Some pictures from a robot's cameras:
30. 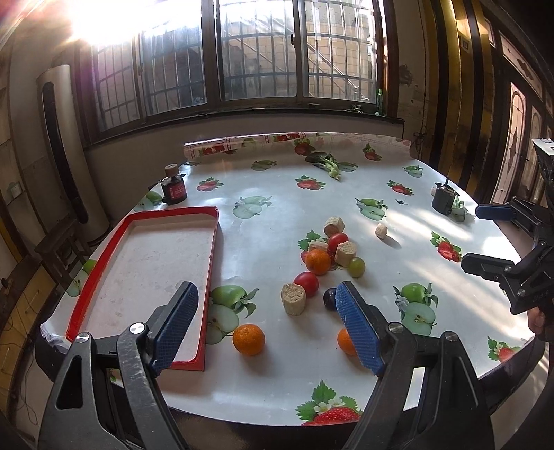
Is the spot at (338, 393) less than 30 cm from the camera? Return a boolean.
True
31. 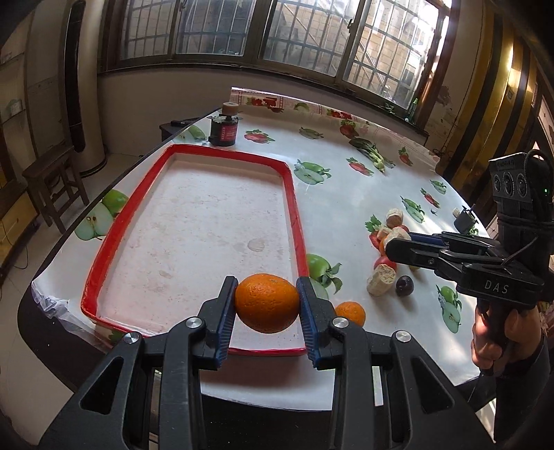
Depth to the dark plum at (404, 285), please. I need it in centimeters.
23.0 cm
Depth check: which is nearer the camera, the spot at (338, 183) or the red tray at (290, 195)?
The red tray at (290, 195)
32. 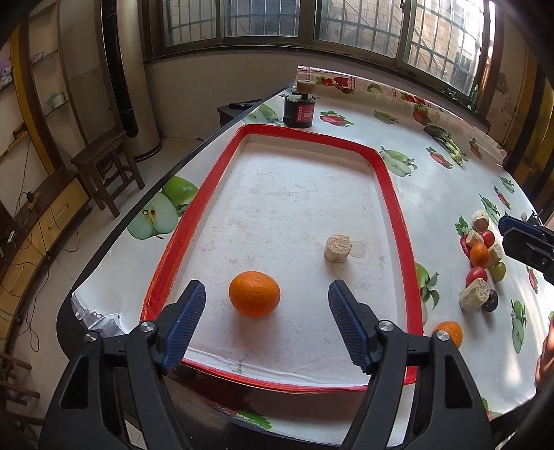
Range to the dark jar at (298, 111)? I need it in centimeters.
34.4 cm
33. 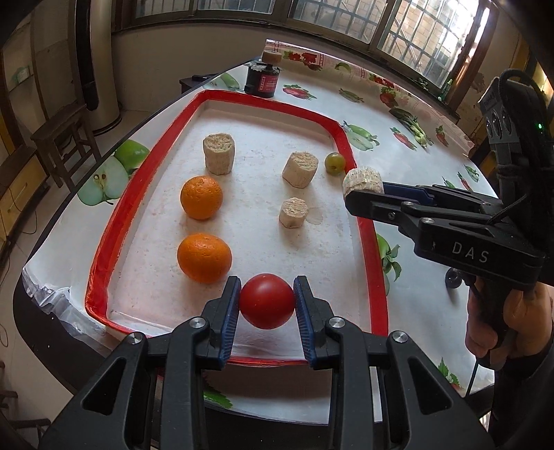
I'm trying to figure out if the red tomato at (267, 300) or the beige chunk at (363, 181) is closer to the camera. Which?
The red tomato
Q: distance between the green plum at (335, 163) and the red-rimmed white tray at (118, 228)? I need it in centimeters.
22.7 cm
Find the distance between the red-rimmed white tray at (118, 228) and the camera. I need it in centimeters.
13.0 cm
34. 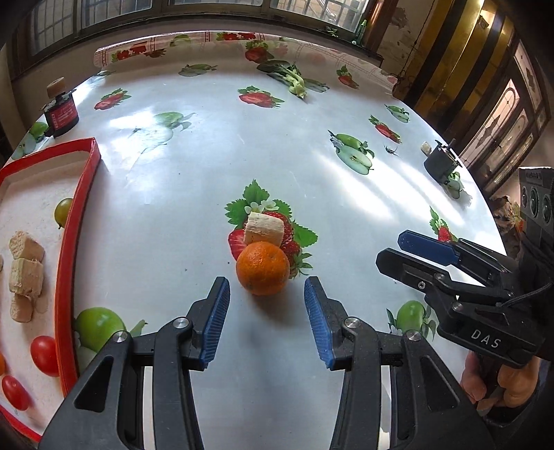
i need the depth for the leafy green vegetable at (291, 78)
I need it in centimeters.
34.9 cm
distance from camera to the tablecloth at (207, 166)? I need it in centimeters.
20.4 cm
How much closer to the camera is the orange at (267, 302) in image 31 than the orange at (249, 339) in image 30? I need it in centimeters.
9.5 cm
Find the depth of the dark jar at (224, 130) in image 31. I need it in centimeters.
40.2 cm
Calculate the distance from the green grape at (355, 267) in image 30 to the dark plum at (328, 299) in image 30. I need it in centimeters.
6.7 cm
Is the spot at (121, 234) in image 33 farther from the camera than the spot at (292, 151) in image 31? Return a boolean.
False
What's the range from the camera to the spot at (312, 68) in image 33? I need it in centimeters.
48.7 cm
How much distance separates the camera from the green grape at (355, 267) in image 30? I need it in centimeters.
27.4 cm
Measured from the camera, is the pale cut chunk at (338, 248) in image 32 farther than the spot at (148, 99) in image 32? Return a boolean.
False
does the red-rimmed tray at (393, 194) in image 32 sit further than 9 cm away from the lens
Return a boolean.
True
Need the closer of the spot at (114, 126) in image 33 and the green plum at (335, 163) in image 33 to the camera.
The green plum at (335, 163) in image 33
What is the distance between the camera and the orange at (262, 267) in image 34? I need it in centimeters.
12.8 cm
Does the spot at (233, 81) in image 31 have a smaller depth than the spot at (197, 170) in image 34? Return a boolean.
False
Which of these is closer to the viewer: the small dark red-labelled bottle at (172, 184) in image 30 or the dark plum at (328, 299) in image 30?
The dark plum
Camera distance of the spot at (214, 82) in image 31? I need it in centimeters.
121.4 cm
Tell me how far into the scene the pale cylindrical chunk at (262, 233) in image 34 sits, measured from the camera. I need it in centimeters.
15.2 cm
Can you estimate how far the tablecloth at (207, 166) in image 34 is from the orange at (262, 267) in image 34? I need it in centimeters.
12.8 cm
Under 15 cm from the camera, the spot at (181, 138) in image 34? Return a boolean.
False
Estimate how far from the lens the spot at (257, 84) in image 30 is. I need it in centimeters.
137.3 cm
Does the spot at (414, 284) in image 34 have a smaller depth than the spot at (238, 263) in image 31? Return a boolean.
True
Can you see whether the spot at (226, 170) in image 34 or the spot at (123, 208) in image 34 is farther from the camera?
The spot at (226, 170) in image 34
